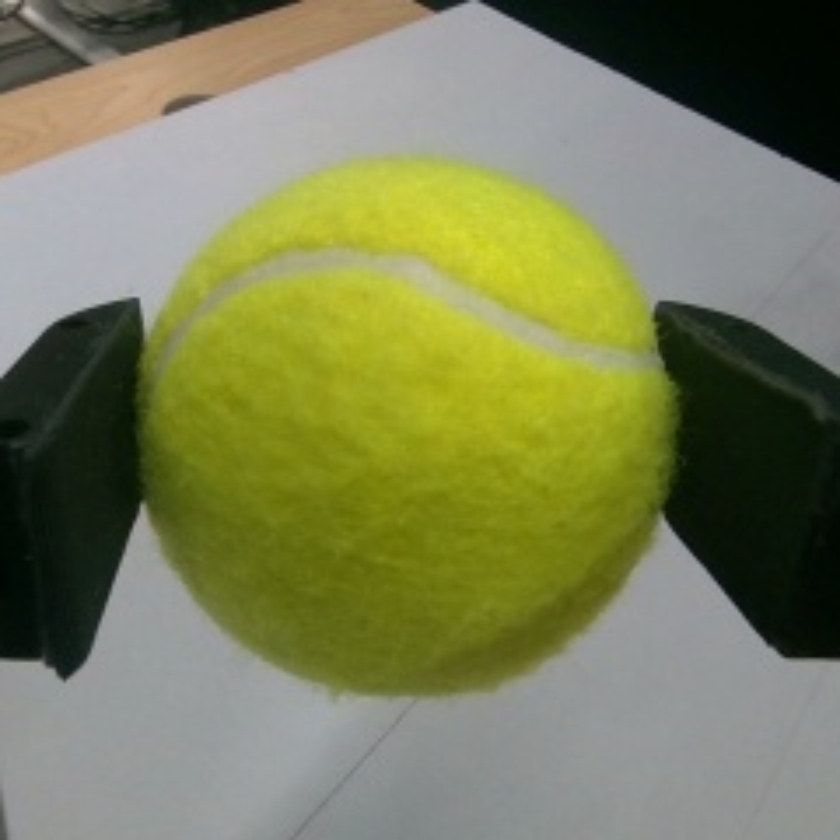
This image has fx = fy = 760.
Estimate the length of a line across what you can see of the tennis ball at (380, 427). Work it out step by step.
Physical size ≈ 6.6 cm
Edge pixels: (141, 427), (673, 427)
Apparent size = 673 - 141 = 532 px
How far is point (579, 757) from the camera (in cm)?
22.2
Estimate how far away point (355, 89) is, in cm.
46.4
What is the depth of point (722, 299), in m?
0.38
